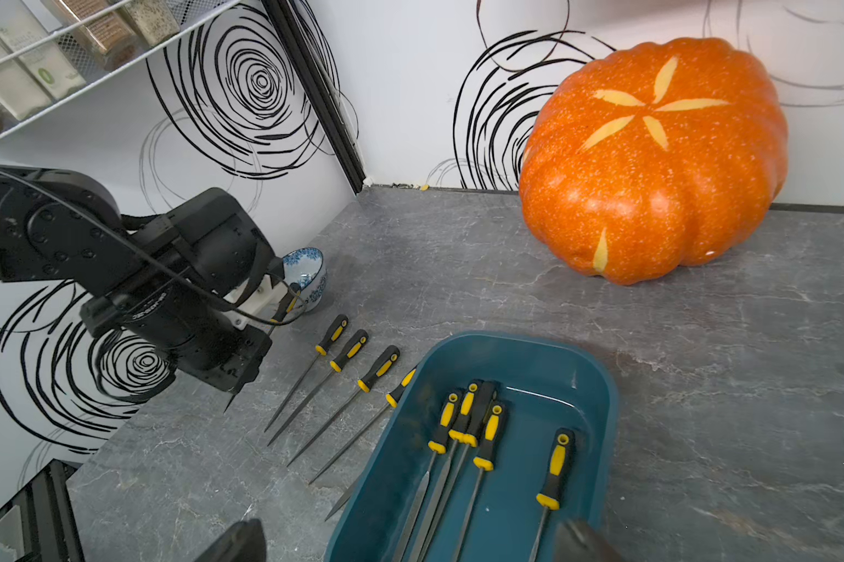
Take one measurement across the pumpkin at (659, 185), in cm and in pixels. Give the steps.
Actual size: about 20.3 cm
Edges: (620, 51), (683, 264)
Size in the image = sqrt((683 - 620)^2 + (264 - 51)^2) = 222 px
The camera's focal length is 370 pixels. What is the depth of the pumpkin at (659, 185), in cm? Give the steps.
Depth = focal length * actual size / size in the image = 370 * 20.3 / 222 = 33.8 cm
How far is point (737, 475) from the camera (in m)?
0.263
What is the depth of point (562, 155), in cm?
35.0
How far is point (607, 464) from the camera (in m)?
0.237
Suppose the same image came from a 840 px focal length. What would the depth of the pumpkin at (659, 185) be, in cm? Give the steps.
Depth = focal length * actual size / size in the image = 840 * 20.3 / 222 = 76.8 cm
